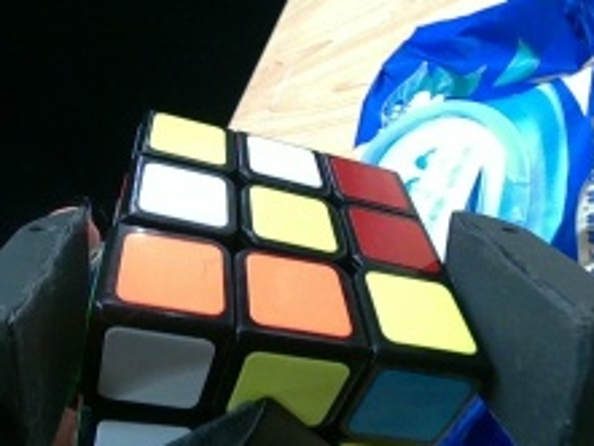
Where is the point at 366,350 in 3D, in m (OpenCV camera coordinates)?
(0.009, 0.017, 0.082)

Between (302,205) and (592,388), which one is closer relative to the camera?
(592,388)

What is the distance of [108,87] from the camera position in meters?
1.08

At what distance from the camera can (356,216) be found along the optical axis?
4.44 inches

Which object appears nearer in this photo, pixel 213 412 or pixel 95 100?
pixel 213 412

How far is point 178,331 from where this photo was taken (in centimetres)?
7.4

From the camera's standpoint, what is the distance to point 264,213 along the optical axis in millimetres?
99

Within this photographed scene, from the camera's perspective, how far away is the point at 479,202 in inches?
8.70

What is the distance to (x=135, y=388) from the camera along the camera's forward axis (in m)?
0.08

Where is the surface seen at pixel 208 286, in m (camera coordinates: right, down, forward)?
(-0.012, 0.009, 0.080)

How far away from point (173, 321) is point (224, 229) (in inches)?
0.86

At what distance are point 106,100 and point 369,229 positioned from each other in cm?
106.3

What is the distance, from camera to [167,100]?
1.14 metres

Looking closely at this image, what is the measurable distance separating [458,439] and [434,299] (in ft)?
0.29

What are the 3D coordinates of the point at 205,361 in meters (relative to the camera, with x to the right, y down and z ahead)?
(-0.012, 0.018, 0.077)

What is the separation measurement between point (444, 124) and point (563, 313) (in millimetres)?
180

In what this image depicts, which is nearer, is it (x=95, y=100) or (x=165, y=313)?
(x=165, y=313)

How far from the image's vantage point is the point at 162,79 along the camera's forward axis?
1130mm

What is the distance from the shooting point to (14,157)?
38.95 inches

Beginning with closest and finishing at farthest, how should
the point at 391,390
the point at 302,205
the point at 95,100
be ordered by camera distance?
the point at 391,390 < the point at 302,205 < the point at 95,100

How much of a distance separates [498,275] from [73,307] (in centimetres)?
6.1

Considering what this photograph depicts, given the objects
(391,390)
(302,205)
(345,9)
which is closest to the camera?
(391,390)
